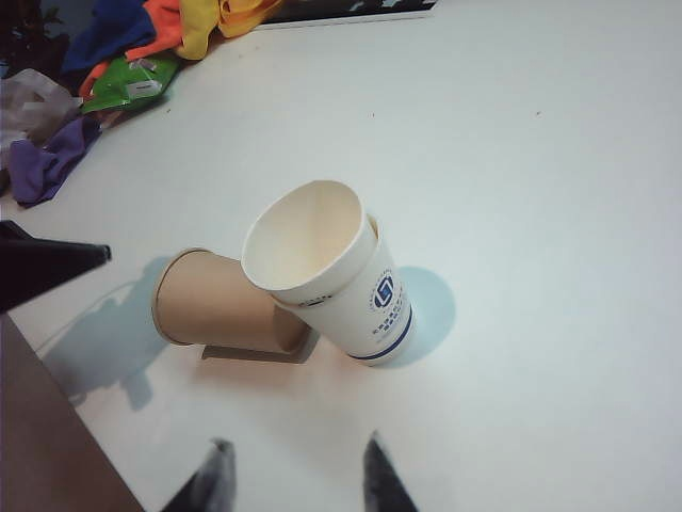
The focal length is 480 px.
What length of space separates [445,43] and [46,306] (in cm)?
52.4

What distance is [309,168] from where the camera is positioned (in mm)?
486

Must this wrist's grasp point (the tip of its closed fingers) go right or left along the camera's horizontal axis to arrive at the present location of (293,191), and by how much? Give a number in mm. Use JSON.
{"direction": "left", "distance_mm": 22}

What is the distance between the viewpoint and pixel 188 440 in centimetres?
34.0

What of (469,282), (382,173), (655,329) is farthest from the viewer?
(382,173)

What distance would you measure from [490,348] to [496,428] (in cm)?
4.7

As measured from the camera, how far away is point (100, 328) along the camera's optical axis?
47.0 cm

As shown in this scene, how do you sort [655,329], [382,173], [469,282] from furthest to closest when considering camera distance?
[382,173]
[469,282]
[655,329]

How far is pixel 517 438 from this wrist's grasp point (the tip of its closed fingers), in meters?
0.188

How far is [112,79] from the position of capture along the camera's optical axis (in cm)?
77.7

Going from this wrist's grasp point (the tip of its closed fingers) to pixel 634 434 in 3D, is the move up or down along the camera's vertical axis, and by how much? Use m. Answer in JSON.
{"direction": "down", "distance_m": 0.047}

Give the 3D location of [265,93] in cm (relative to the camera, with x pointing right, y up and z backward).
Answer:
(-10.7, 21.2, -64.1)

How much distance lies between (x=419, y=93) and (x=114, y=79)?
0.543m

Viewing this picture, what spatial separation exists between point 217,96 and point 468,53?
379 millimetres

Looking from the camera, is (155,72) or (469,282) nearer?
(469,282)

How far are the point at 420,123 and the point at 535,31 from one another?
0.466 ft

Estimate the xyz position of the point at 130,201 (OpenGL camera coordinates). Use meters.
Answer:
(-0.274, 0.068, -0.616)

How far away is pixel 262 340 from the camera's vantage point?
1.056 ft

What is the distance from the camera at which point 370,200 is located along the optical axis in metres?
0.415

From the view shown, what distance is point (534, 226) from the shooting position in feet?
1.063

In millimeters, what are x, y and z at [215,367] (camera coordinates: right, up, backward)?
(-101, -86, -372)

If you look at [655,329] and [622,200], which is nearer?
[655,329]

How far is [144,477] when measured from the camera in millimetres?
336

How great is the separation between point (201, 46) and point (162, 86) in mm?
103

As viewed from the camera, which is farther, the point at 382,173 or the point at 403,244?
the point at 382,173

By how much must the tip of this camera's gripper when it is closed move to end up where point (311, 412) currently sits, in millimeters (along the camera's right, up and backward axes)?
(-14, -64, -214)

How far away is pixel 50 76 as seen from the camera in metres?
0.828
